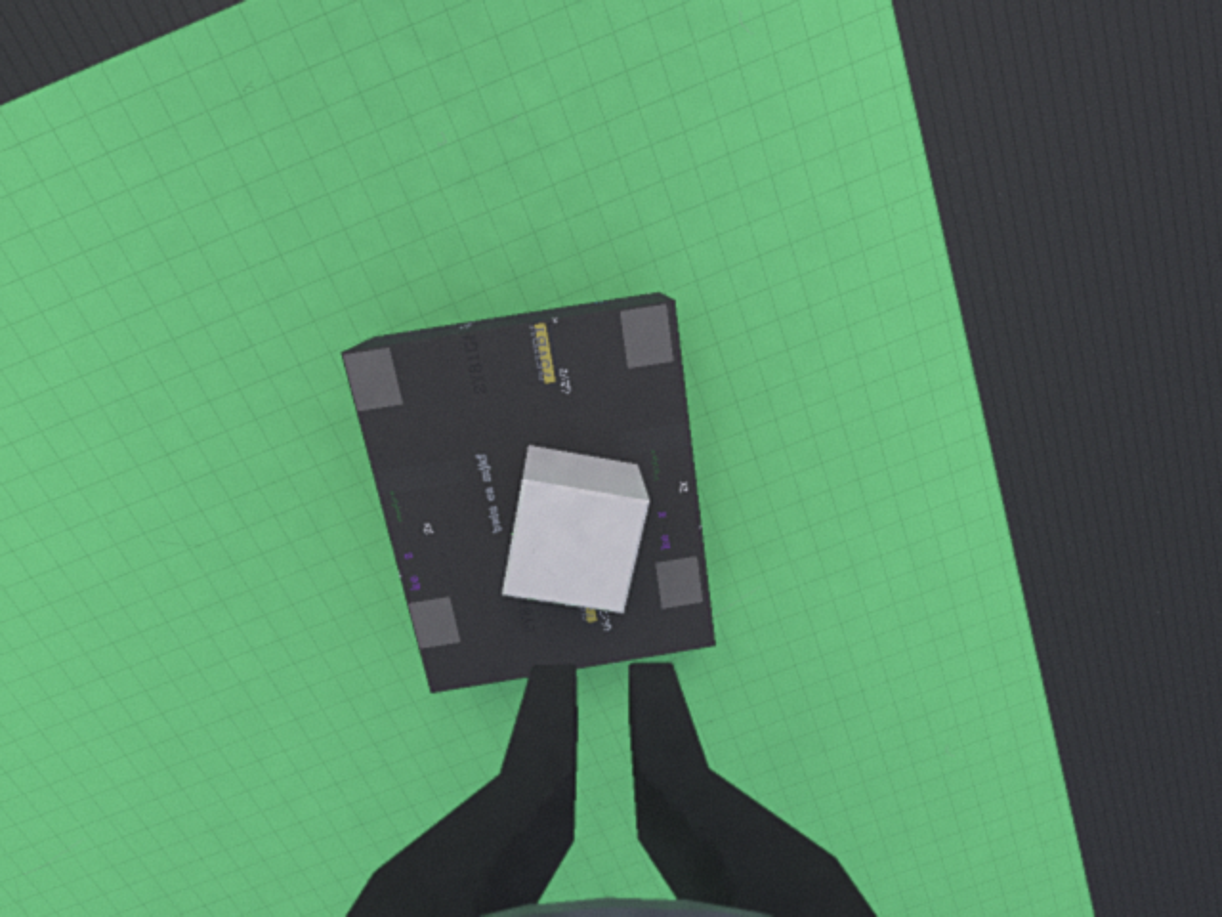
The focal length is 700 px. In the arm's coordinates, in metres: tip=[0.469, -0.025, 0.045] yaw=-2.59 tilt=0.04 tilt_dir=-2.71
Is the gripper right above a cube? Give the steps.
Cube: at (575, 530)
Spot straight below the gripper: (585, 496)
Gap right in the image ≈ -0.003 m
Gap up in the image ≈ -0.009 m
Image right, in the arm's axes = (cos(yaw), sin(yaw)) = (cos(-2.59), sin(-2.59)) = (-0.852, -0.524)
Image up, in the arm's axes = (-sin(yaw), cos(yaw)) = (0.524, -0.852)
Move = gap right · image right + gap up · image up = -0.003 · (-0.852, -0.524) + (-0.009) · (0.524, -0.852) = (-0.002, 0.009) m
Target = tip + move = (0.469, -0.025) + (-0.002, 0.009) = (0.467, -0.016) m
Distance to move = √((-0.002)² + 0.009²) = 0.009 m
Lined up (within 0.02 m)? 0.009 < 0.02, so yes
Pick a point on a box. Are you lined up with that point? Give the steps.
Box: at (470, 467)
Spot straight below the gripper: (585, 496)
Gap right in the image ≈ -0.035 m
Gap up in the image ≈ -0.001 m
Image right, in the arm's axes = (cos(yaw), sin(yaw)) = (cos(-2.59), sin(-2.59)) = (-0.852, -0.524)
Image up, in the arm's axes = (-sin(yaw), cos(yaw)) = (0.524, -0.852)
Move = gap right · image right + gap up · image up = -0.035 · (-0.852, -0.524) + (-0.001) · (0.524, -0.852) = (0.029, 0.019) m
Target = tip + move = (0.469, -0.025) + (0.029, 0.019) = (0.498, -0.006) m
Distance to move = √(0.029² + 0.019²) = 0.035 m
Lined up (within 0.02 m)? 0.035 ≥ 0.02, so no
